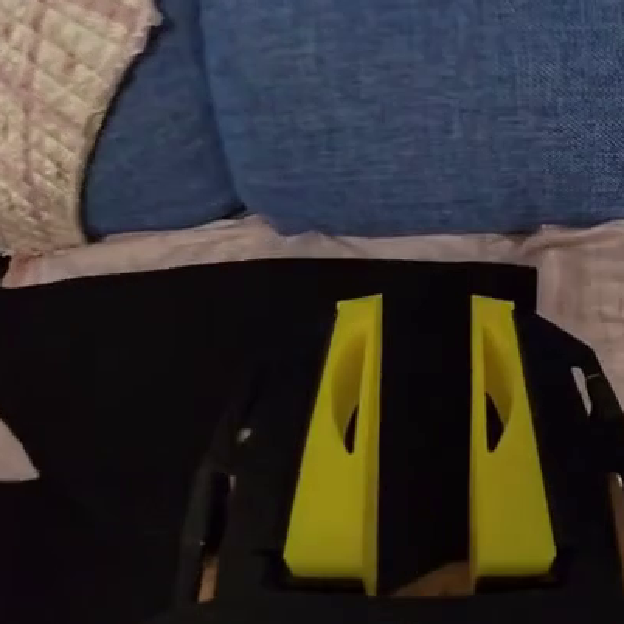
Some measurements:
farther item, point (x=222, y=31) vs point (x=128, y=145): point (x=128, y=145)
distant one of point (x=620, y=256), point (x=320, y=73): point (x=320, y=73)
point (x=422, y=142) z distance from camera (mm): 477
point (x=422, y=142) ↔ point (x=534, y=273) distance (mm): 205
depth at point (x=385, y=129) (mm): 490
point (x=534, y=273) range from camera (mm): 465
